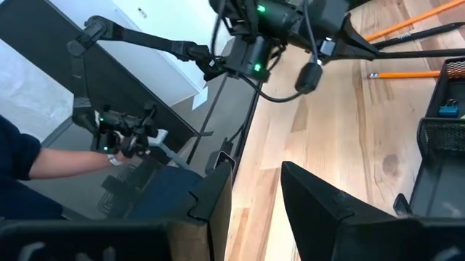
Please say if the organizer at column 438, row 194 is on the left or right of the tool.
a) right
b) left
a)
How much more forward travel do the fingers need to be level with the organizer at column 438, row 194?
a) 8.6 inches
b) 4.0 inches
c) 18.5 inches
b)
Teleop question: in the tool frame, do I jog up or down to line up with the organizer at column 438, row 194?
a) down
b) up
a)
